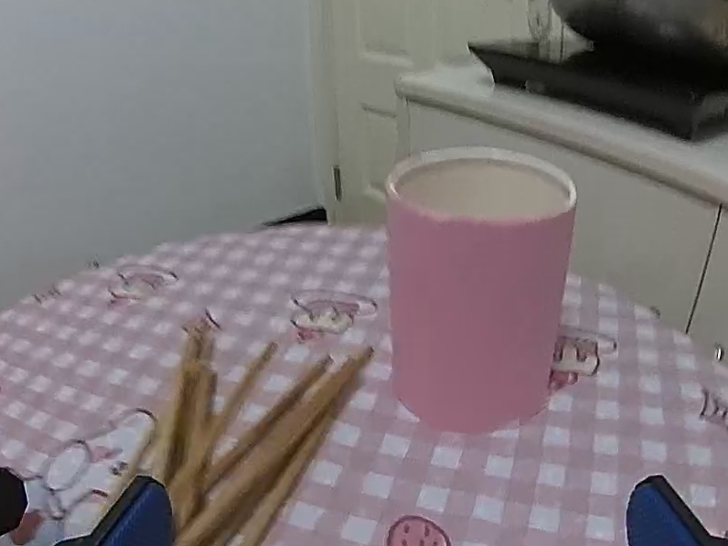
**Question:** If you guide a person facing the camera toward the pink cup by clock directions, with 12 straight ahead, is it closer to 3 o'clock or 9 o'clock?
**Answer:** 9 o'clock

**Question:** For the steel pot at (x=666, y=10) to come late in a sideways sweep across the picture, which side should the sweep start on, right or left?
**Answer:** Left

